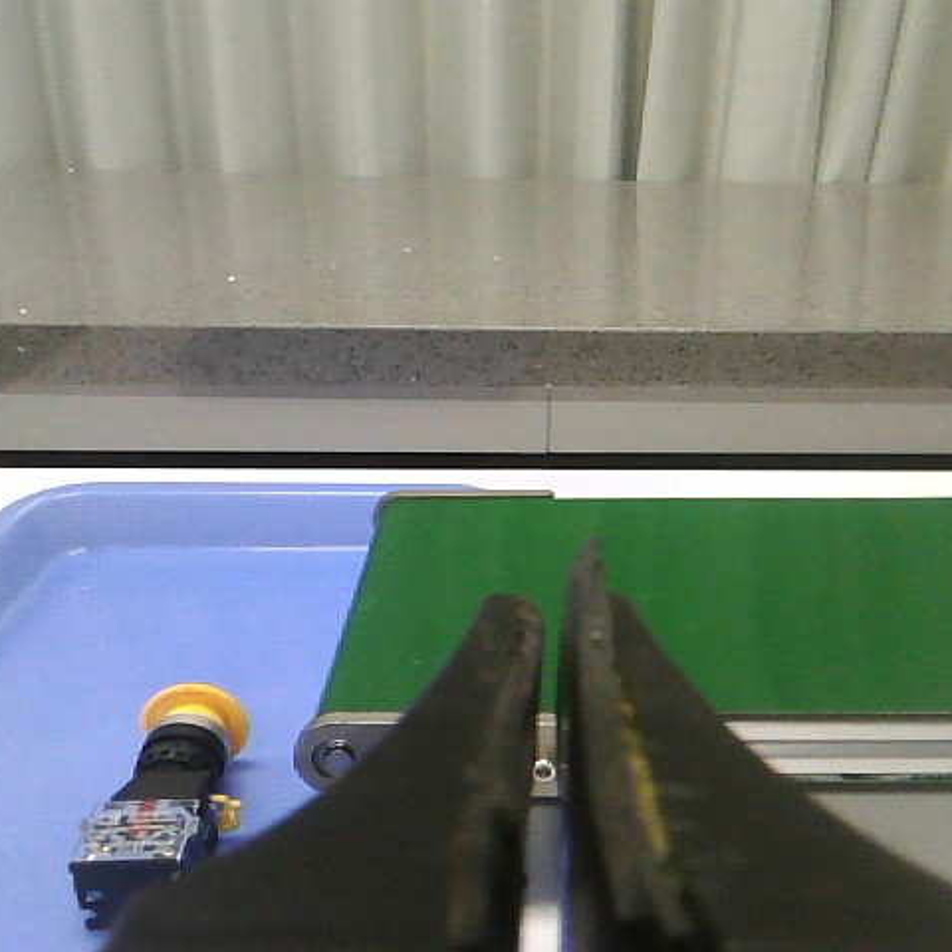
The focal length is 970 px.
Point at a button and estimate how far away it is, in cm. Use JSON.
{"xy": [167, 796], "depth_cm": 32.0}
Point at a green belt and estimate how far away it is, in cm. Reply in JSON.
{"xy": [796, 597], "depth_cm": 36.5}
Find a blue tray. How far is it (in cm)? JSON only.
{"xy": [62, 635], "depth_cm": 45.4}
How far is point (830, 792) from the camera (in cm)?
36.1
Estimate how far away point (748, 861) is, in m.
0.065
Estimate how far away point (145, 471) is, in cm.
62.8
